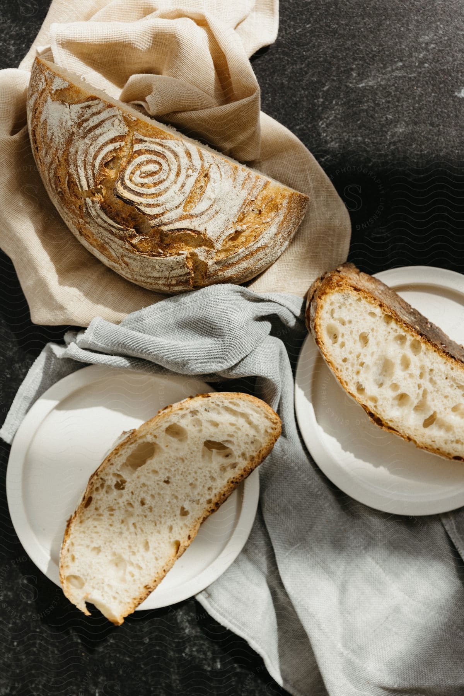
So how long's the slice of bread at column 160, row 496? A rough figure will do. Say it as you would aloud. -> Twenty centimetres.
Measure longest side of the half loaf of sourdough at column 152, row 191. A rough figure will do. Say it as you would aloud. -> Nineteen centimetres.
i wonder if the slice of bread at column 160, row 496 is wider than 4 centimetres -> Yep.
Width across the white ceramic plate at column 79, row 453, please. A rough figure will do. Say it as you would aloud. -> Nineteen centimetres.
